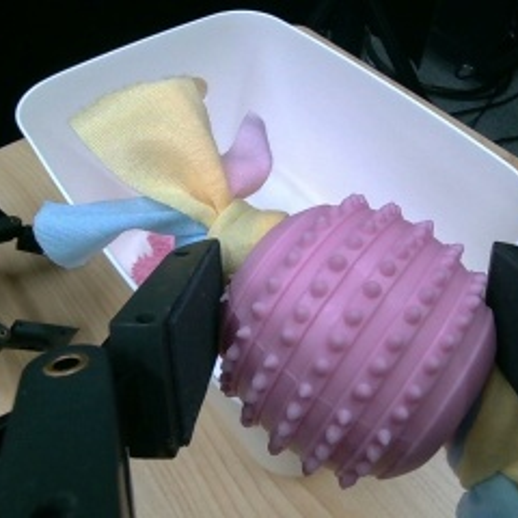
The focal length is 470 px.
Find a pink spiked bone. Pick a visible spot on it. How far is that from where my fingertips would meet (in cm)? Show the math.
Where the fingertips would meet: pixel (353, 286), depth ≈ 11.2 cm
Pink spiked bone: pixel (359, 339), depth ≈ 8.2 cm
Forward = object depth - fingertip depth = 8.2 - 11.2 = -3.0 cm
Right of the fingertips ≈ -0.1 cm
Down from the fingertips ≈ 0.8 cm
Distance = sqrt(forward^2 + right^2 + down^2) = sqrt((-3.0)^2 + (-0.1)^2 + 0.8^2) = 3.1 cm
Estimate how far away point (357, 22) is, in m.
1.272
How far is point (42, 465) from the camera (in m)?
0.049
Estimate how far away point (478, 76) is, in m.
1.593
